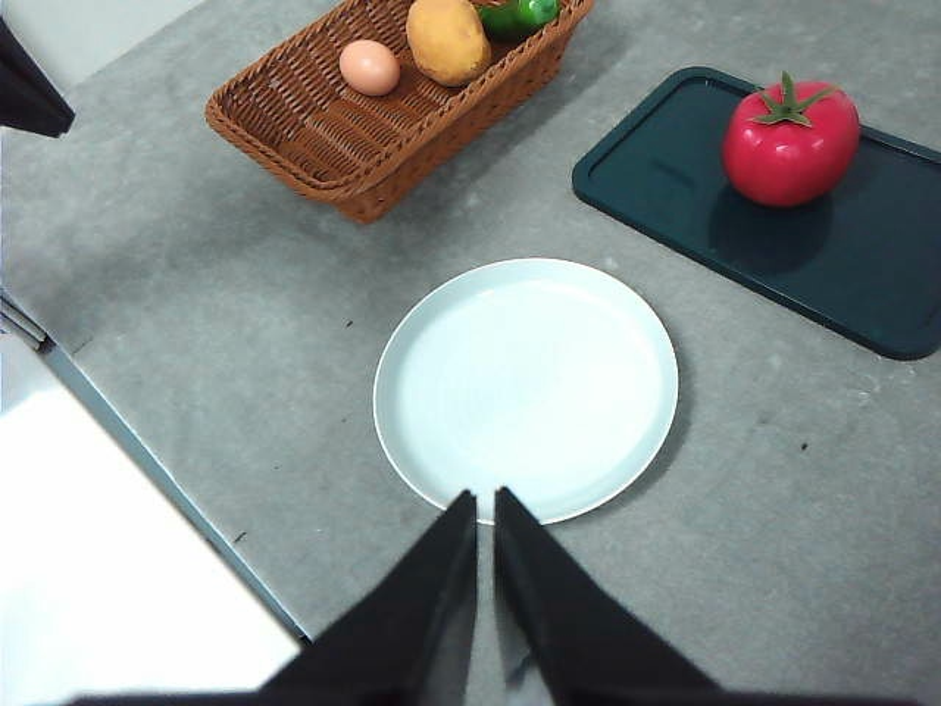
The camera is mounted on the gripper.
Q: teleop here, will the tomato at (791, 138) fit between the pads at 4 centimetres open?
(1) Yes
(2) No
A: 2
Q: Length of the straight line joining the plate at (527, 378) and the green calyx at (791, 109)?
(1) 22.9 centimetres
(2) 15.5 centimetres
(3) 34.0 centimetres
(4) 10.5 centimetres
A: 1
Q: distance the tomato at (791, 138) and the tray at (850, 258)
(1) 8.5 centimetres
(2) 13.2 centimetres
A: 1
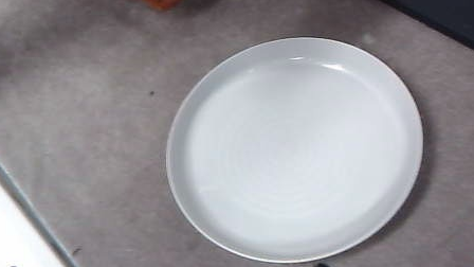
Q: teleop here, will the plate fit between the pads at 40 centimetres open?
(1) No
(2) Yes
A: 2
